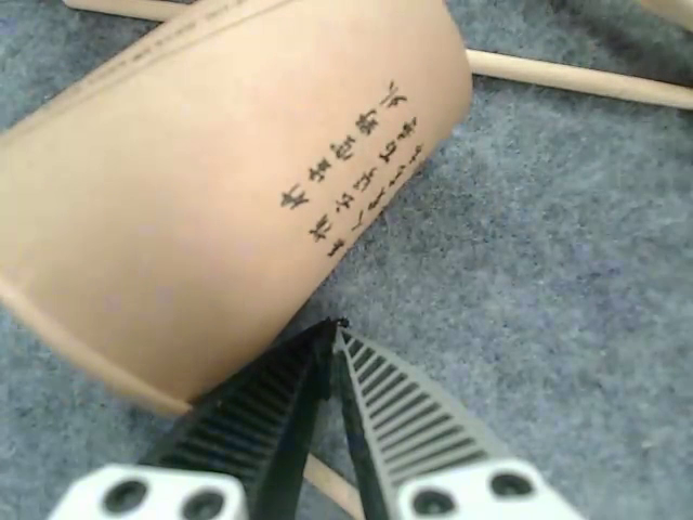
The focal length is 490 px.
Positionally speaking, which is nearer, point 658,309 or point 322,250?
point 322,250

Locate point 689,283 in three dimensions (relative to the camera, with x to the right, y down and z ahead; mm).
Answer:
(87, 6, 124)

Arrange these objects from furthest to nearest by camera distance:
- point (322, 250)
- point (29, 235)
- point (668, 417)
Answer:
point (668, 417) > point (322, 250) > point (29, 235)

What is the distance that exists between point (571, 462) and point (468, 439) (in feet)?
0.199

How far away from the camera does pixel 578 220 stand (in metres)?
0.130

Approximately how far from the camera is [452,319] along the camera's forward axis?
0.132 meters

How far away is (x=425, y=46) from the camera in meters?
0.091

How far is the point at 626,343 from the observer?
4.92 inches

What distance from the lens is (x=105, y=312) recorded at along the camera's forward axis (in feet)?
0.249

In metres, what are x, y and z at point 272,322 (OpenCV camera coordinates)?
(-0.014, 0.012, 0.096)

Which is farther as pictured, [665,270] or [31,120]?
[665,270]

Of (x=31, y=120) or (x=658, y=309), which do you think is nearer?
(x=31, y=120)

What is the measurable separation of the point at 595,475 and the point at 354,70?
113 millimetres

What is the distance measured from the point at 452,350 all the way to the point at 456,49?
75 mm

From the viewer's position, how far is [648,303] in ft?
0.411

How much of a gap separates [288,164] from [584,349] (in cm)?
9.2

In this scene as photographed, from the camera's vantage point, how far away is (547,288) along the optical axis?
129 millimetres

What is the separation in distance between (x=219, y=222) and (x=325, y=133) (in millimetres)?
24

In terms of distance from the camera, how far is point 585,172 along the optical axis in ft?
0.428

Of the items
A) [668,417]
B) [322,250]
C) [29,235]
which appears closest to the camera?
[29,235]

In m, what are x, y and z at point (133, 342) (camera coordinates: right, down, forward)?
(-0.034, 0.013, 0.079)

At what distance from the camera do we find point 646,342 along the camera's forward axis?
12.4 centimetres

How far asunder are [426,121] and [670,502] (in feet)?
0.364
